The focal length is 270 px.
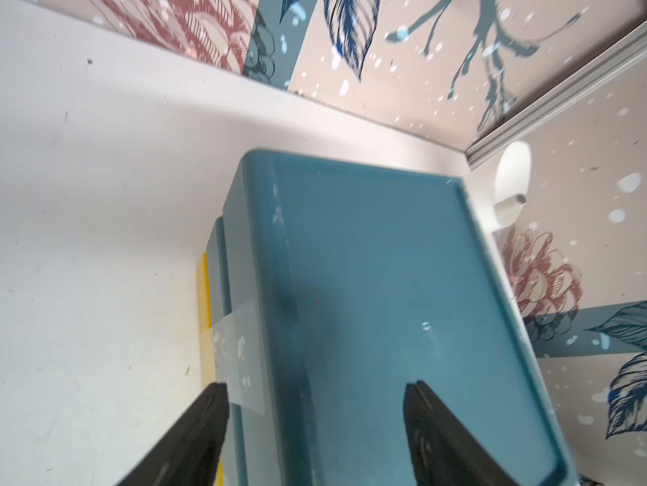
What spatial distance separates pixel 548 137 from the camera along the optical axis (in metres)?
0.66

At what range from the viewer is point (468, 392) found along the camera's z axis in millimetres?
158

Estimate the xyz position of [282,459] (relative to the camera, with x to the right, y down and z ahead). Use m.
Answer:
(-0.015, 0.075, 0.102)

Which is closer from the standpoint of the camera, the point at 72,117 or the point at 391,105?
the point at 72,117

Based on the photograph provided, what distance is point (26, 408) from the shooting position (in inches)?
8.68

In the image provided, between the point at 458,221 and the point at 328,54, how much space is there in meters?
0.44

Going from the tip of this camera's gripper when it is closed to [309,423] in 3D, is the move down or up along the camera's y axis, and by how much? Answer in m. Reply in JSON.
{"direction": "down", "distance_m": 0.018}

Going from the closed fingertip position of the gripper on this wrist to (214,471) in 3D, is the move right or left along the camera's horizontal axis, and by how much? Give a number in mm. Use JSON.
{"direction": "left", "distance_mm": 31}

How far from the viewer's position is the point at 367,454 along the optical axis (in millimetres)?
116

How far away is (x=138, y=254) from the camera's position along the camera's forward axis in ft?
0.97

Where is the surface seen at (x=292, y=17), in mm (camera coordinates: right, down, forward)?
(-50, -344, 436)

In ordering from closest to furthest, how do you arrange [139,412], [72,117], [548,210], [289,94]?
1. [139,412]
2. [72,117]
3. [289,94]
4. [548,210]

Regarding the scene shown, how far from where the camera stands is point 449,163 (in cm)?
71.8

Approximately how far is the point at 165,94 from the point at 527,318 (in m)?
0.88

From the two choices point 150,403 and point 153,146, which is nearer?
point 150,403

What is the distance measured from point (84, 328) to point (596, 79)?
959 millimetres

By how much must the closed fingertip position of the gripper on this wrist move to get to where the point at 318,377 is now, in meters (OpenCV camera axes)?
(0.000, 0.005, 0.021)

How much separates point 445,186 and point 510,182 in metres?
0.35

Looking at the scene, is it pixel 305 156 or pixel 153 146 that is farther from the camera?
pixel 153 146

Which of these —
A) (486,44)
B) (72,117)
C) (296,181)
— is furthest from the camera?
(486,44)

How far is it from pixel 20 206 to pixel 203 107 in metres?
0.24

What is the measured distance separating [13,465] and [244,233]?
10.57 inches

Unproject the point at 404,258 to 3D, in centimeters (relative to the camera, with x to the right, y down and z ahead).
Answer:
(5.0, 0.9, 17.0)

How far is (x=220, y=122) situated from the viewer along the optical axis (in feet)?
1.33

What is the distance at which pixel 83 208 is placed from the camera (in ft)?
0.93

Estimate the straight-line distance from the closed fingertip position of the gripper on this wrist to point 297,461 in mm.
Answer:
30

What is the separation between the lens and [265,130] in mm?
445
